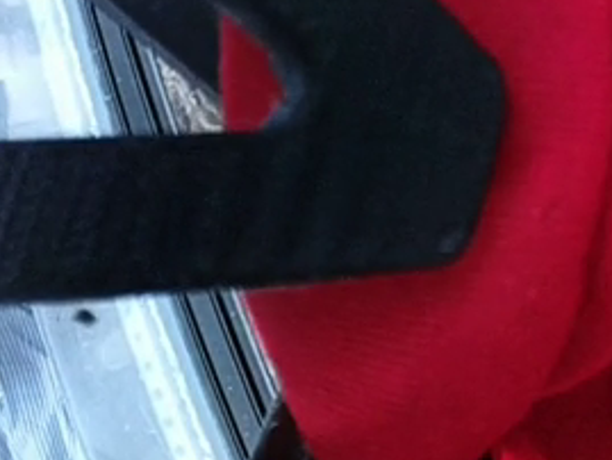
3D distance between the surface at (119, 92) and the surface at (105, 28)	0.02 m.
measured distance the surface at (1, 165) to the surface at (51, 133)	0.32 m.
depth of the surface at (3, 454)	0.84 m.
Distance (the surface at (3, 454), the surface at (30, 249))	0.90 m.
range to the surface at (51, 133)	0.34 m.
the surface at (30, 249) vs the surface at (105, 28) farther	The surface at (105, 28).
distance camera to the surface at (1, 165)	0.04 m.
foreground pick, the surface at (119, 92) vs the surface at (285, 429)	The surface at (285, 429).
